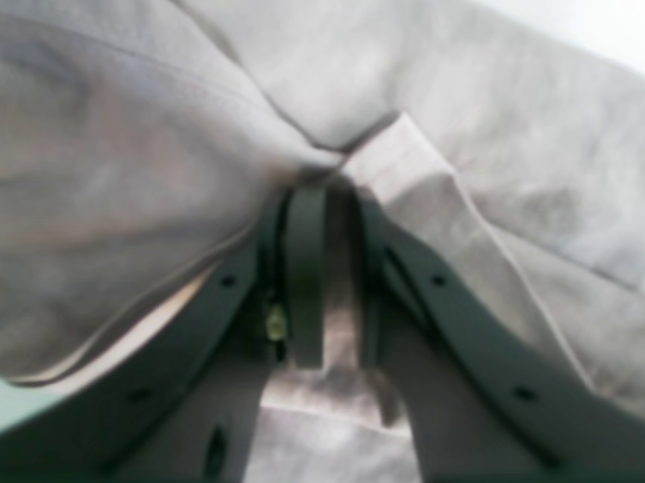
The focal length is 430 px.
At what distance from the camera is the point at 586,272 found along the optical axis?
15.4 centimetres

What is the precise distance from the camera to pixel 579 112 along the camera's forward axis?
140 millimetres

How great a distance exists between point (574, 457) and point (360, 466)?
0.12m

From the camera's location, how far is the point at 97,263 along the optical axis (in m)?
0.16

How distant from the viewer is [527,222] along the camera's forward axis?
0.495 ft

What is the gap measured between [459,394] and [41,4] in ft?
0.57

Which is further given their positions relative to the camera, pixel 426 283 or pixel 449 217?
pixel 449 217

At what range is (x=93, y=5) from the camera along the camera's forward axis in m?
0.14

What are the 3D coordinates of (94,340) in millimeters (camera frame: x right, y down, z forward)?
(-84, 36, 160)

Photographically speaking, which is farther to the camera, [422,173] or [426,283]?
[422,173]

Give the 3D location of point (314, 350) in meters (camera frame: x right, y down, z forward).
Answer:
(-0.002, 0.033, 0.128)

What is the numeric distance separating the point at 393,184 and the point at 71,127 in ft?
0.38

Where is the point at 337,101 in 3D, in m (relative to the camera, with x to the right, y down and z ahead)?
(0.005, -0.049, 0.149)

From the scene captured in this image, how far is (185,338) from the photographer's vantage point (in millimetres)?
88

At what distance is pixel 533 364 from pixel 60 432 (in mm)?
79

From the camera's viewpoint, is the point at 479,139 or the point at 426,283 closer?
the point at 426,283

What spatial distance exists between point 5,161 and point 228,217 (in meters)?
0.08

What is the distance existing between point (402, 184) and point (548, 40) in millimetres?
62

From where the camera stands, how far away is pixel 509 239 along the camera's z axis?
152mm

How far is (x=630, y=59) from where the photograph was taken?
0.411 ft

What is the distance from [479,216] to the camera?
15.0cm
